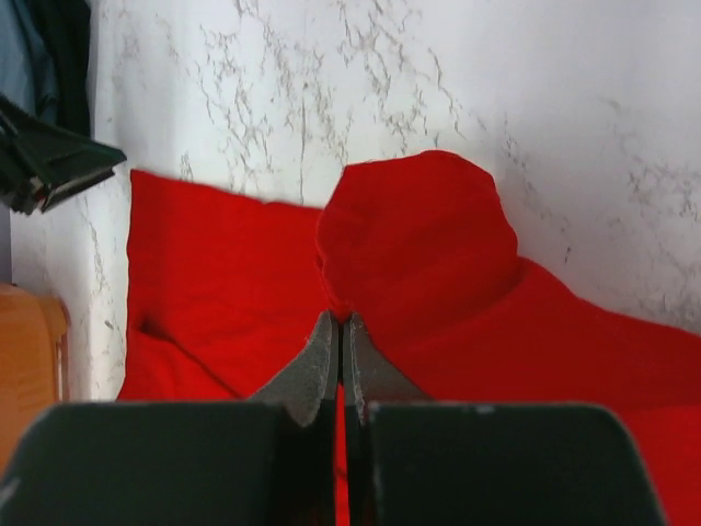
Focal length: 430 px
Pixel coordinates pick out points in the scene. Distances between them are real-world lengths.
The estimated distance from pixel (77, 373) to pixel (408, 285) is 53 centimetres.
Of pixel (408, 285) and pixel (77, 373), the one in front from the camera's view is pixel (408, 285).
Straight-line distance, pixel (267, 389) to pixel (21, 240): 75 centimetres.
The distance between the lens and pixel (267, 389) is 9 centimetres.
